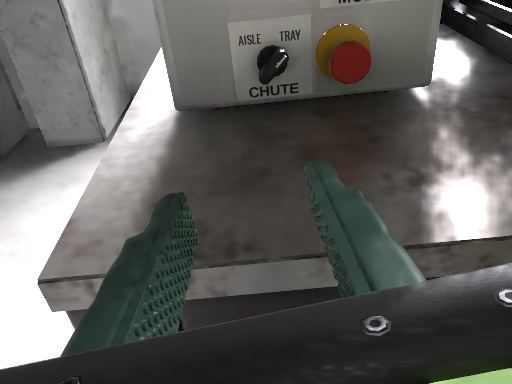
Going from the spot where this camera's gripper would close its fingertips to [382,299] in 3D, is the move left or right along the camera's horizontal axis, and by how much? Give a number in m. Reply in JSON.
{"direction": "right", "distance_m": 0.024}

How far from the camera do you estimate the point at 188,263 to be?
16.3 cm

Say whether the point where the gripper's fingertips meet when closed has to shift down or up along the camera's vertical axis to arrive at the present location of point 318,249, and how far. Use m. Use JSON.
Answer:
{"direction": "down", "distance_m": 0.033}

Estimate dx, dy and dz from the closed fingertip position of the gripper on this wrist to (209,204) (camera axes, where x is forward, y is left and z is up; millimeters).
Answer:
(143, 33, -5)

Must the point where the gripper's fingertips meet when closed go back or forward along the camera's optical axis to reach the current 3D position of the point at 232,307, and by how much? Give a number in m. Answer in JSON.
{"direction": "forward", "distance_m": 0.123}

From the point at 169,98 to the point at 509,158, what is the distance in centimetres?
36.8

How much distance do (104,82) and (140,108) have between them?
207.3 cm

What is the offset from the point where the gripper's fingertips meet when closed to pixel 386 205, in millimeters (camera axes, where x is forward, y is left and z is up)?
(122, -96, -5)

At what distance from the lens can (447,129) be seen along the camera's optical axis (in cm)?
39.3

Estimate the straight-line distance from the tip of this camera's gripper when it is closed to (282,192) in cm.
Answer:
15.0

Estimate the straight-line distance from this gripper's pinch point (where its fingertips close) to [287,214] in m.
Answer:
0.127

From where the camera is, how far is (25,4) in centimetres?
196.8

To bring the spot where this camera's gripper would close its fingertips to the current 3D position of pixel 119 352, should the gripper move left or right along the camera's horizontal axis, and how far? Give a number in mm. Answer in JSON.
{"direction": "left", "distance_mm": 21}

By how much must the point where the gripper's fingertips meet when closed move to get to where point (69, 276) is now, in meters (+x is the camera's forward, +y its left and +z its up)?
(0.091, 0.117, -0.050)

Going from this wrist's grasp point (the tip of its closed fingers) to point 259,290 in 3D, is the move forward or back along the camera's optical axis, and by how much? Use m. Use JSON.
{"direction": "forward", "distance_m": 0.101}

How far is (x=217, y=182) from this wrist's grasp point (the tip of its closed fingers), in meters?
0.172

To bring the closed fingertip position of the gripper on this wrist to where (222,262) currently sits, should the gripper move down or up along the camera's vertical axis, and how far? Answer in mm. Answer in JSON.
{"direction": "down", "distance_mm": 41}

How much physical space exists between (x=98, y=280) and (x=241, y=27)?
26.3 cm

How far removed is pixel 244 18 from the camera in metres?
0.401

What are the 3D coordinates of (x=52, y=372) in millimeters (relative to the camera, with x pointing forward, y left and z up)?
(74, 35, -31)
